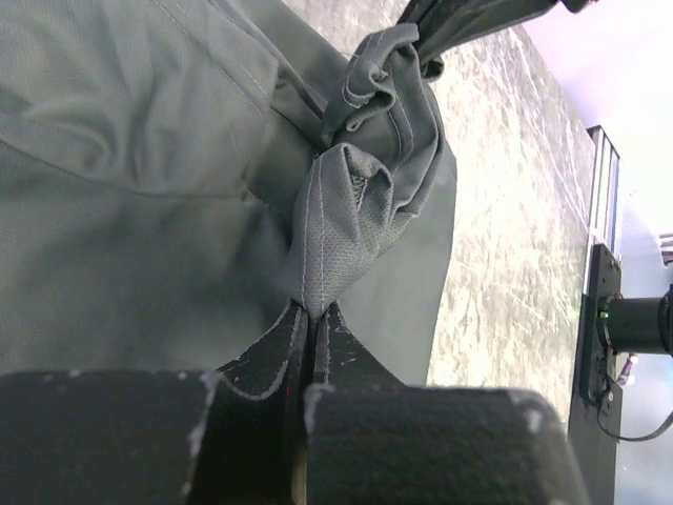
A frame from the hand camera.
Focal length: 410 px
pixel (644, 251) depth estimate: 0.653 meters
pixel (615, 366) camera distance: 0.489 meters
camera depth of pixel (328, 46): 0.269 meters
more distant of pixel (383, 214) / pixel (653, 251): Pixel (653, 251)
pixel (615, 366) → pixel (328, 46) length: 0.488 meters
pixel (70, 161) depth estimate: 0.168 meters
